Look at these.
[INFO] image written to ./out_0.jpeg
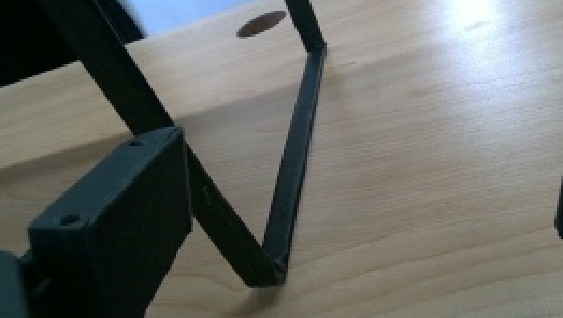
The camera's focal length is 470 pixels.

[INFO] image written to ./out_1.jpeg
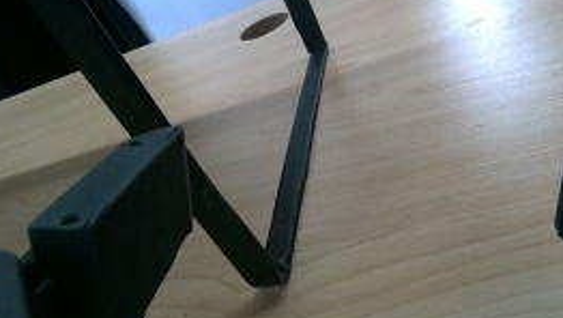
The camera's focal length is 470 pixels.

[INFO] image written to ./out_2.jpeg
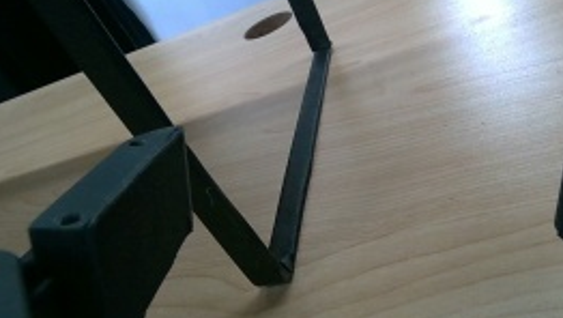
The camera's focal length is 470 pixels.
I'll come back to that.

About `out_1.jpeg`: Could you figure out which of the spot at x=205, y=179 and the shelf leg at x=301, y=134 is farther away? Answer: The shelf leg at x=301, y=134
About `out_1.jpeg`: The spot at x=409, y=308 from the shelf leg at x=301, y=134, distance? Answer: 122 millimetres
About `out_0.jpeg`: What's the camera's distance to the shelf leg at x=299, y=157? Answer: 231 millimetres
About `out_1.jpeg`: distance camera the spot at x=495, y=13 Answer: 261 millimetres
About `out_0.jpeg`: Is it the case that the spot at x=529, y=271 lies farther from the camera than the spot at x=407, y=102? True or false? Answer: False
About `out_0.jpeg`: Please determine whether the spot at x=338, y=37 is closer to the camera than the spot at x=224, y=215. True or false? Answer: False
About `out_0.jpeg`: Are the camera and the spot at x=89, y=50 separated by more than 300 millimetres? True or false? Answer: False
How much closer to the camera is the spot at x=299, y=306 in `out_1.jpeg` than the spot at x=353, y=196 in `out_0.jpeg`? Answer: 28 millimetres
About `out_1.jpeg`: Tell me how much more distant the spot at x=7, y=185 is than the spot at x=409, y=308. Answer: 244 millimetres
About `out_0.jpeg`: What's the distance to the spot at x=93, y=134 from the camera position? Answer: 376 millimetres
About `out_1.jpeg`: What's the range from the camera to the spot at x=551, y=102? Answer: 185 millimetres
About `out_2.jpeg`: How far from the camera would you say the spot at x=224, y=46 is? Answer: 440 millimetres
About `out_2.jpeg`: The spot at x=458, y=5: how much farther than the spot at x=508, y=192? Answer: 128 millimetres
